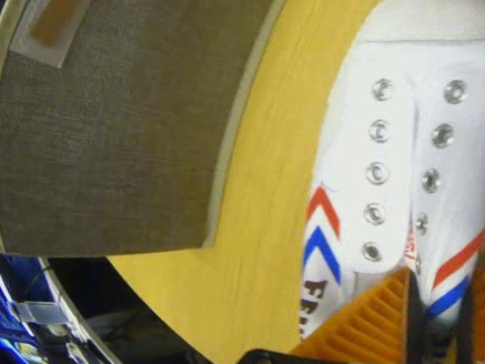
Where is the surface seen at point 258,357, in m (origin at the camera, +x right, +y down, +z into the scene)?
(-0.002, 0.052, 0.087)

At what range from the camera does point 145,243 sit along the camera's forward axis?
0.23 metres

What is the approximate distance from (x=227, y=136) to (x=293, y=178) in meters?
0.06

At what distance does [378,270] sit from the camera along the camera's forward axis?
13.2 centimetres

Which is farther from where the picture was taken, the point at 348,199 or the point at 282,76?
the point at 282,76

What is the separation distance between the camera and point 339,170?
0.453 ft

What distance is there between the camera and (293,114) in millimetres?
230

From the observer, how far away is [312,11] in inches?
8.66

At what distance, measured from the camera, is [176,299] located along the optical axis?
0.35 m

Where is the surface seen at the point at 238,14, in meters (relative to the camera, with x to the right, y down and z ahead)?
(-0.012, -0.114, 0.208)

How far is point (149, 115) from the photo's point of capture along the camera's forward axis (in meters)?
0.20

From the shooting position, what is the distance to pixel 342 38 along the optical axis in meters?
0.20

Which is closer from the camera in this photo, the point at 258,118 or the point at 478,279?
the point at 478,279

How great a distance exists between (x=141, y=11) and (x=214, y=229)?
0.18m

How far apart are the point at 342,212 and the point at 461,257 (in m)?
0.05

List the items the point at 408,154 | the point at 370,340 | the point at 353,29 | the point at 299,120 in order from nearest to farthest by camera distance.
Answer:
1. the point at 370,340
2. the point at 408,154
3. the point at 353,29
4. the point at 299,120

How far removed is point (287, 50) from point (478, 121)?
16.4 centimetres
